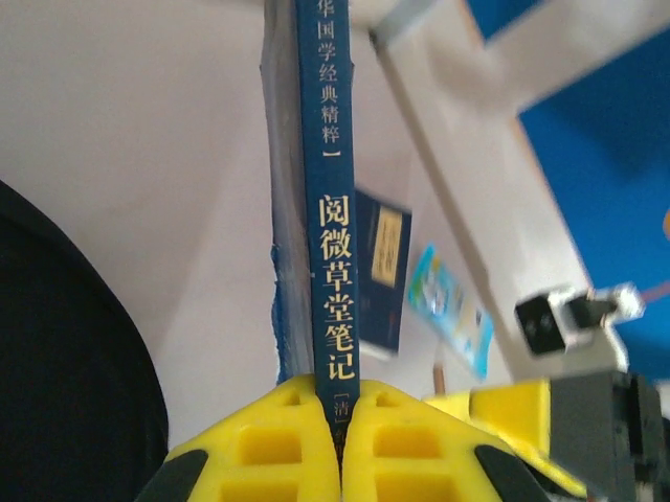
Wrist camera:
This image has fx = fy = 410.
How far is the spot at (x=193, y=232) from where the picture was taken? No need to be exact. around 14 in
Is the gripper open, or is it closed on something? Closed on a book
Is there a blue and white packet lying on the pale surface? Yes
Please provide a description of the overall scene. Yellow gripper fingers hold a dark blue book with Chinese characters on its spine above a pale surface. Behind it lie another dark blue item with a pale yellow label and a light blue and white packet. A rounded black object is on the left, and a white frame with bright blue areas is on the right.
From the spot @ (x=63, y=366), how far is the spot at (x=318, y=83)? No need to be exact. around 9 in
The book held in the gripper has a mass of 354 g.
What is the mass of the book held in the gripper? 354 g
